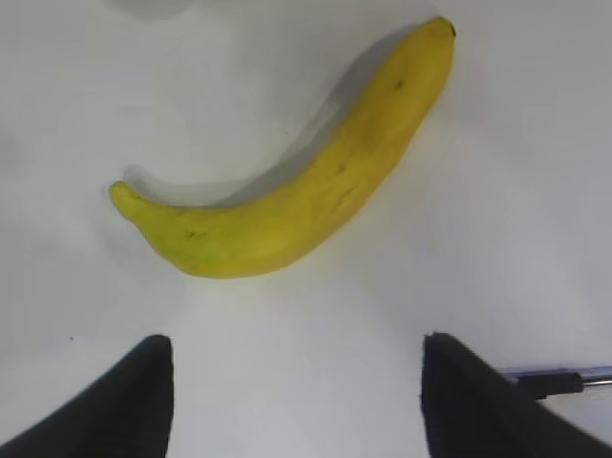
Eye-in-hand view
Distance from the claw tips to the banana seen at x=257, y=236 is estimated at 12.7 cm.
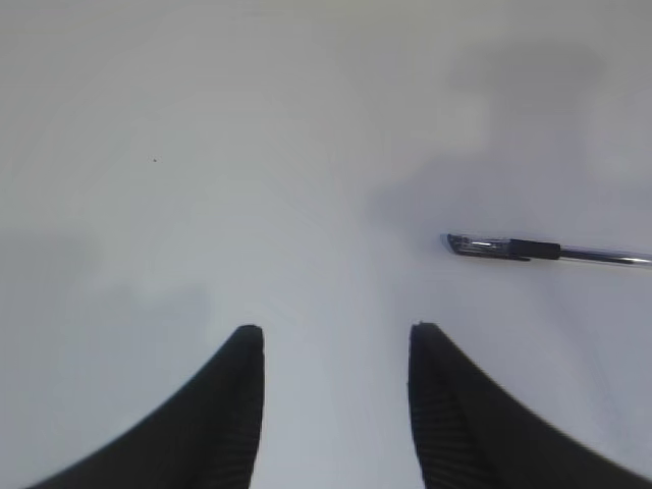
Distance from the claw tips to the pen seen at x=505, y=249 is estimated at 22.7 cm.
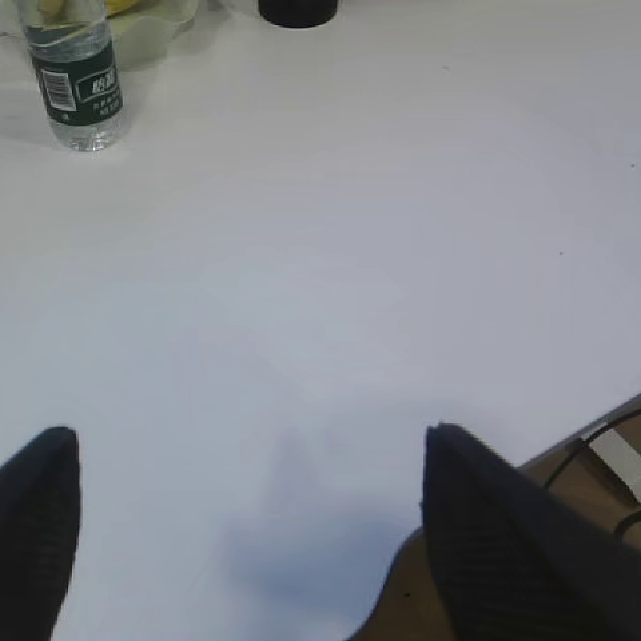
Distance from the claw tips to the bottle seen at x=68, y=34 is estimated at 41.3 cm.
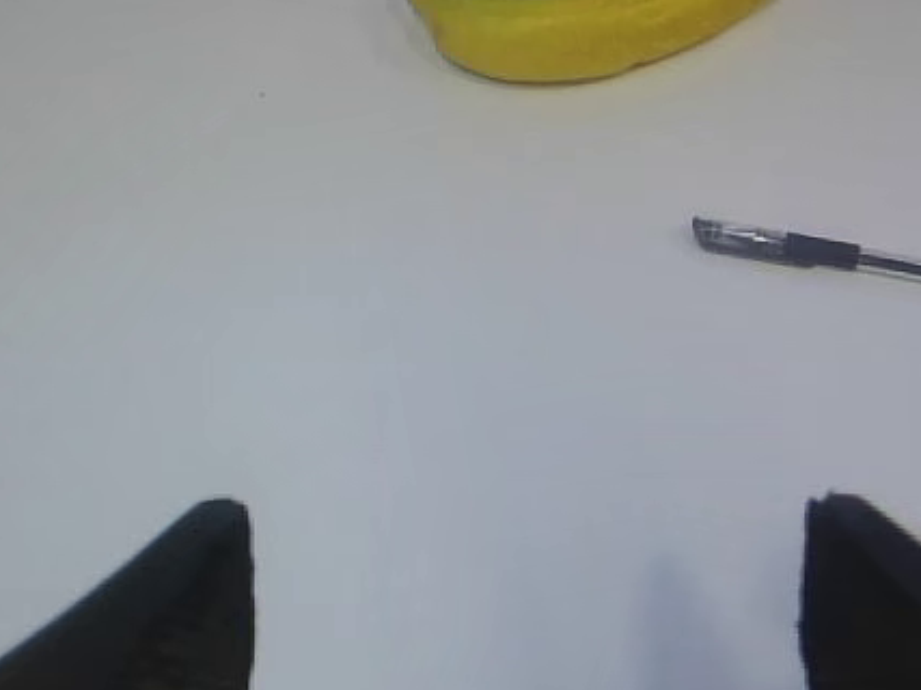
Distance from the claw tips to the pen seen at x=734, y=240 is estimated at 33.8 cm.
